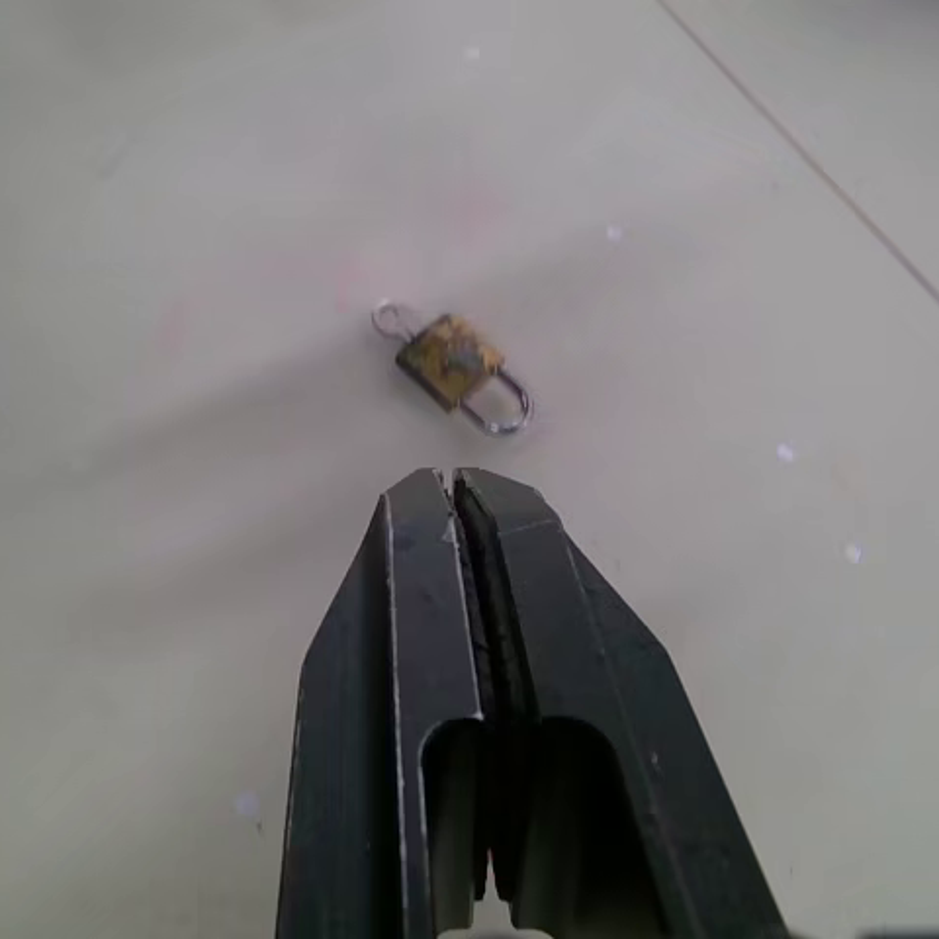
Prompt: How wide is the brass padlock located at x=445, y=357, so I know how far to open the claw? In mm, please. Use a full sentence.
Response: The real-world width of the brass padlock located at x=445, y=357 is close to 23 millimeters.

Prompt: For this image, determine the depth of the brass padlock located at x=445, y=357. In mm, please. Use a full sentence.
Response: The brass padlock located at x=445, y=357 sits 220 millimeters from the camera.

